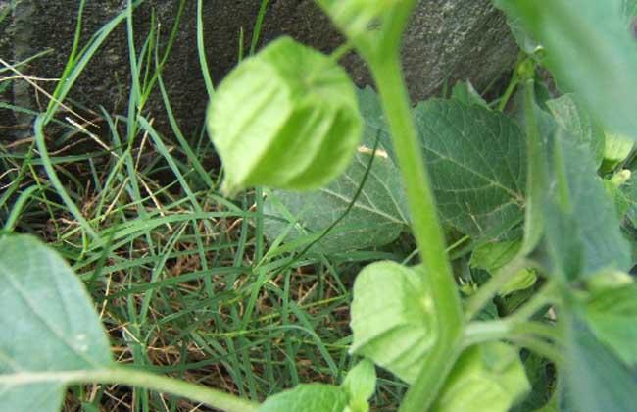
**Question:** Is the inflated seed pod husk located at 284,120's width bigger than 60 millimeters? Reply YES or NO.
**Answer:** NO.

